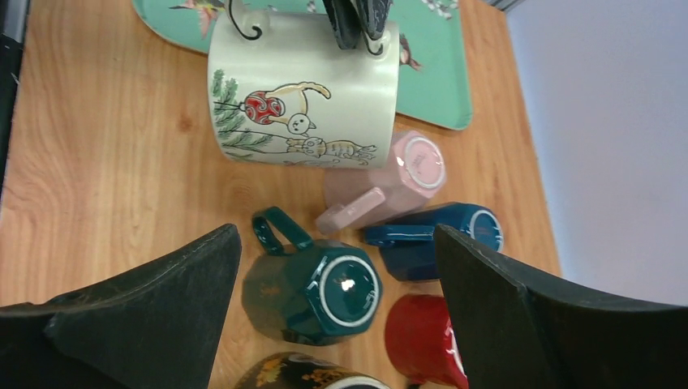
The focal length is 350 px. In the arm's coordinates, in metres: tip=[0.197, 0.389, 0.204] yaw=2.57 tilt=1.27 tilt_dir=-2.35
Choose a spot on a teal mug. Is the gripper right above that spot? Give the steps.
Teal mug: at (311, 295)
Spot straight below the gripper: (218, 272)
Offset right in the image ≈ 0.035 m
Offset up in the image ≈ -0.021 m
Image right, in the arm's axes = (cos(yaw), sin(yaw)) = (cos(2.57), sin(2.57)) = (-0.841, 0.541)
Image up, in the arm's axes = (-sin(yaw), cos(yaw)) = (-0.541, -0.841)
Move = offset right × image right + offset up × image up = 0.035 × (-0.841, 0.541) + (-0.021) × (-0.541, -0.841) = (-0.018, 0.037) m
Goal = tip + move = (0.197, 0.389) + (-0.018, 0.037) = (0.179, 0.426) m
Length of the move = √((-0.018)² + 0.037²) = 0.041 m
Lined up (within 0.02 m)? 0.041 ≥ 0.02, so no
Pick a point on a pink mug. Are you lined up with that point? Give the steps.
Pink mug: at (371, 196)
Spot straight below the gripper: (218, 272)
Offset right in the image ≈ 0.105 m
Offset up in the image ≈ 0.065 m
Image right, in the arm's axes = (cos(yaw), sin(yaw)) = (cos(2.57), sin(2.57)) = (-0.841, 0.541)
Image up, in the arm's axes = (-sin(yaw), cos(yaw)) = (-0.541, -0.841)
Move = offset right × image right + offset up × image up = 0.105 × (-0.841, 0.541) + 0.065 × (-0.541, -0.841) = (-0.123, 0.002) m
Goal = tip + move = (0.197, 0.389) + (-0.123, 0.002) = (0.074, 0.391) m
Length of the move = √((-0.123)² + 0.002²) = 0.123 m
Lined up (within 0.02 m)? 0.123 ≥ 0.02, so no
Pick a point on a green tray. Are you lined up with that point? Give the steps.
Green tray: at (433, 100)
Spot straight below the gripper: (218, 272)
Offset right in the image ≈ 0.274 m
Offset up in the image ≈ 0.260 m
Image right, in the arm's axes = (cos(yaw), sin(yaw)) = (cos(2.57), sin(2.57)) = (-0.841, 0.541)
Image up, in the arm's axes = (-sin(yaw), cos(yaw)) = (-0.541, -0.841)
Move = offset right × image right + offset up × image up = 0.274 × (-0.841, 0.541) + 0.260 × (-0.541, -0.841) = (-0.371, -0.070) m
Goal = tip + move = (0.197, 0.389) + (-0.371, -0.070) = (-0.174, 0.319) m
Length of the move = √((-0.371)² + (-0.070)²) = 0.378 m
Lined up (within 0.02 m)? 0.378 ≥ 0.02, so no
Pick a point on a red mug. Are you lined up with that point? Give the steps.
Red mug: at (423, 356)
Spot straight below the gripper: (218, 272)
Offset right in the image ≈ 0.185 m
Offset up in the image ≈ -0.071 m
Image right, in the arm's axes = (cos(yaw), sin(yaw)) = (cos(2.57), sin(2.57)) = (-0.841, 0.541)
Image up, in the arm's axes = (-sin(yaw), cos(yaw)) = (-0.541, -0.841)
Move = offset right × image right + offset up × image up = 0.185 × (-0.841, 0.541) + (-0.071) × (-0.541, -0.841) = (-0.117, 0.160) m
Goal = tip + move = (0.197, 0.389) + (-0.117, 0.160) = (0.080, 0.549) m
Length of the move = √((-0.117)² + 0.160²) = 0.198 m
Lined up (within 0.02 m)? 0.198 ≥ 0.02, so no
